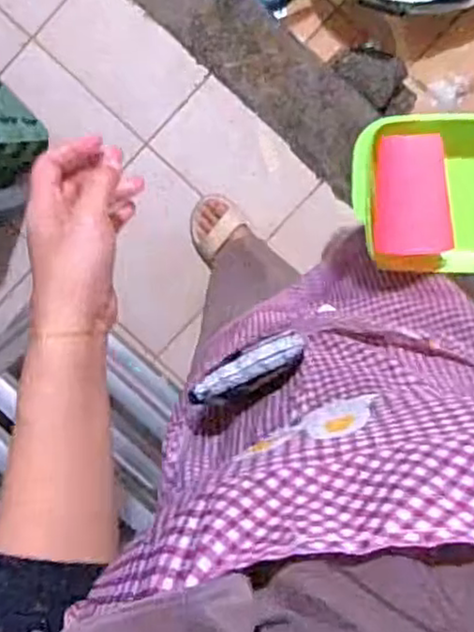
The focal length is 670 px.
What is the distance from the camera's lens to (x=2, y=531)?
381mm

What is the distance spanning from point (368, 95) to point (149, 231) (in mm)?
511

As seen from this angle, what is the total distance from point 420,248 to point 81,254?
1.165 feet

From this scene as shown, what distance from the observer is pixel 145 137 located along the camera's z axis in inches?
49.94

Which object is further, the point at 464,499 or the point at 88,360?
the point at 88,360

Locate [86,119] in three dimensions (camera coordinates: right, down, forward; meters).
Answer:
(-0.296, -0.388, 1.262)

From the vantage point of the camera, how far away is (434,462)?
0.796 ft

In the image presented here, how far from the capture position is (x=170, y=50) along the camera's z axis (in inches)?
48.23

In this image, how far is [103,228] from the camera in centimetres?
40.1

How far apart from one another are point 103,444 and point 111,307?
7.9cm

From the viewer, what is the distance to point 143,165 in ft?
4.220

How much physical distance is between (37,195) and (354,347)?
236mm

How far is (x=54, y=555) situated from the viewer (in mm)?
387

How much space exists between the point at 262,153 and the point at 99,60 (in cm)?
36.9

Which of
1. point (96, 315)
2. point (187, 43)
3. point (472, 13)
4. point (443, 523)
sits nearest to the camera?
point (443, 523)

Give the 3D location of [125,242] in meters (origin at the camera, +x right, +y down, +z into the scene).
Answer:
(-0.222, -0.154, 1.328)

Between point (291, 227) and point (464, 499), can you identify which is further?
point (291, 227)

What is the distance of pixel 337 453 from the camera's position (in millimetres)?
269

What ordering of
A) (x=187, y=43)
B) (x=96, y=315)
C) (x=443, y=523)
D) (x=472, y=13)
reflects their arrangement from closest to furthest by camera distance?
(x=443, y=523)
(x=96, y=315)
(x=187, y=43)
(x=472, y=13)

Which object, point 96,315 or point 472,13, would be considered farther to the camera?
point 472,13

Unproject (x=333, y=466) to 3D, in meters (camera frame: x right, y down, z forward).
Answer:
(0.035, 0.052, 0.263)

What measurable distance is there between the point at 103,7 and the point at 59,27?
9.6cm

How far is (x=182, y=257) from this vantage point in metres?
1.325
